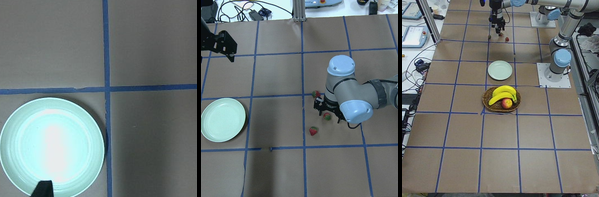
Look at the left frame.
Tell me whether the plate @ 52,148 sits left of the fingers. Yes.
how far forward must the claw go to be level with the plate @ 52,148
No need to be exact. I'd say 0.33 metres.
